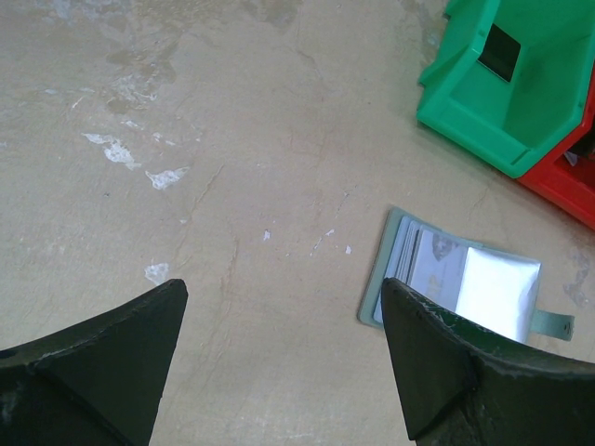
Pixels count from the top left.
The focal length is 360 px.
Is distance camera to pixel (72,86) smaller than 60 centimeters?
Yes
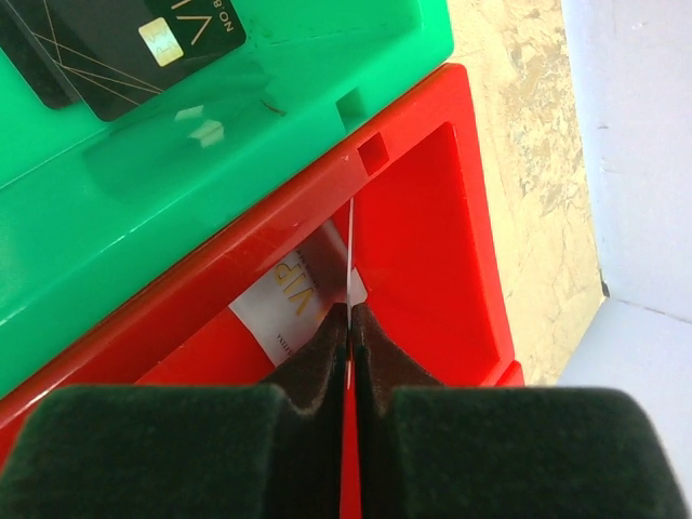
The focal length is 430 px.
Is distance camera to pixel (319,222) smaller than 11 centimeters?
Yes
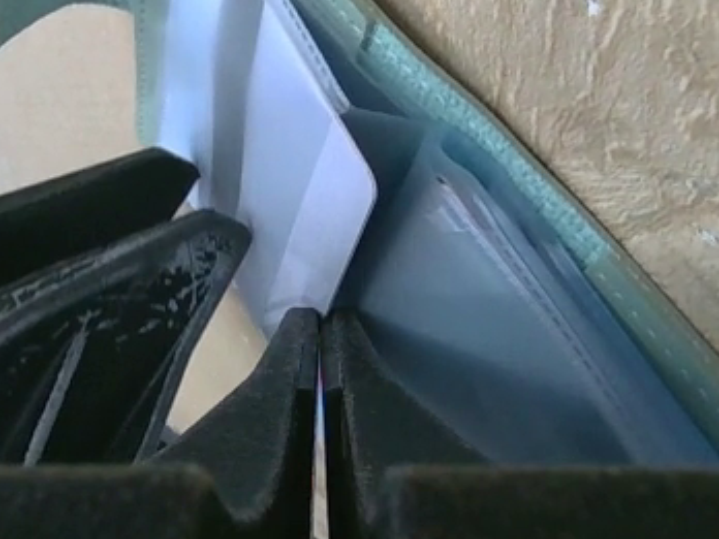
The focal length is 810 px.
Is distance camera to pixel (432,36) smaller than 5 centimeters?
No
